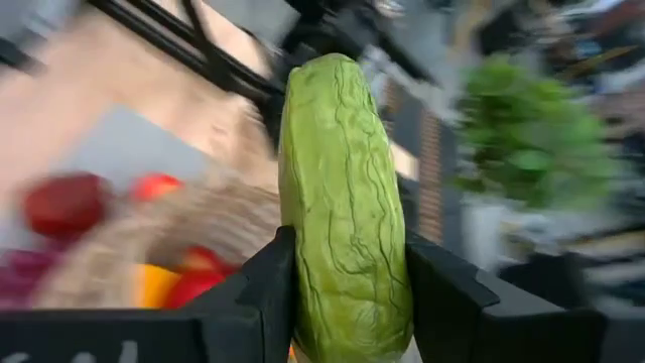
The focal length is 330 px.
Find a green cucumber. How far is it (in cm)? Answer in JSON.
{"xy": [343, 192], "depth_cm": 9.3}
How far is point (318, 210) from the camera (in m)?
0.093
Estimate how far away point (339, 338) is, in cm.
8.3
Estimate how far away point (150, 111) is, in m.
0.524
